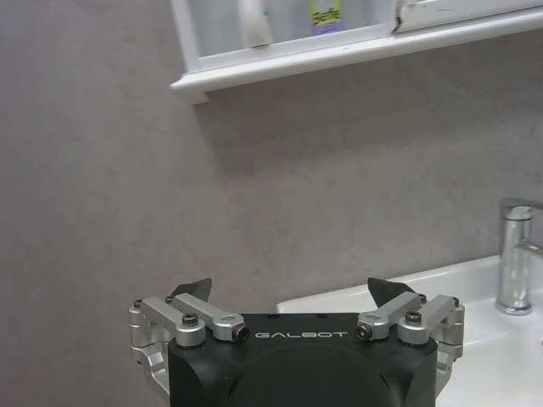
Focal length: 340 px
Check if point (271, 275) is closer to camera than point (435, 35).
No.
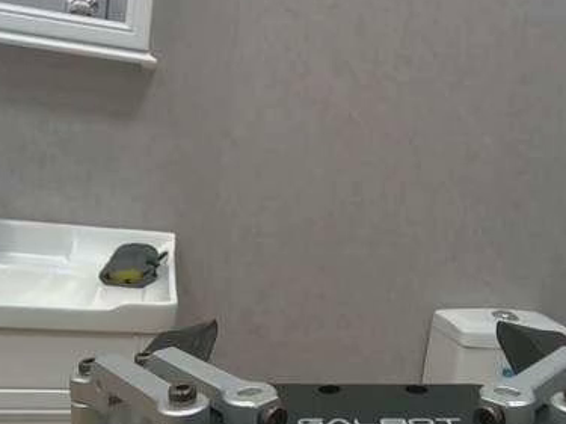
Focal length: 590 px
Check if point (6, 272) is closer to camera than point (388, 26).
Yes.
